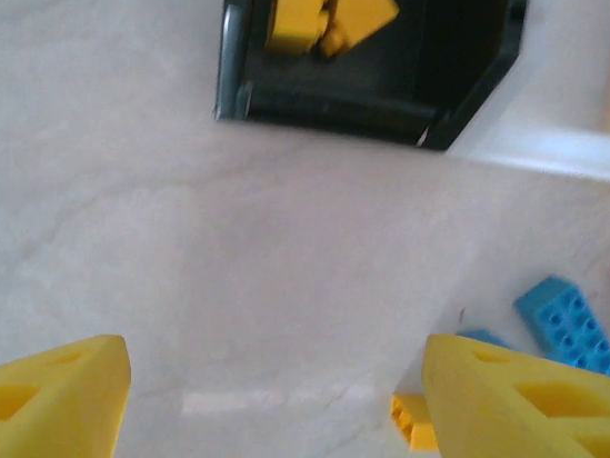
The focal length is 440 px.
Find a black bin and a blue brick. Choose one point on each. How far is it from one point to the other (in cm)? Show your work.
Black bin: pixel (410, 86), depth ~ 25.0 cm
Blue brick: pixel (559, 318), depth ~ 25.0 cm
Difference in the image plane ~ 16.0 cm
Depth difference = 25.0 - 25.0 = 0.0 cm
Straight-line distance = sqrt(difference in the image plane**2 + depth difference**2) = sqrt(16.0**2 + 0.0**2) = 16.0 cm
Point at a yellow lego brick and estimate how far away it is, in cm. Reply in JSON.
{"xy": [299, 18], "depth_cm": 19.4}
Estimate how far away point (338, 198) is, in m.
0.253
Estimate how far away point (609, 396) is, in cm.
6.4
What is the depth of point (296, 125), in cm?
21.7
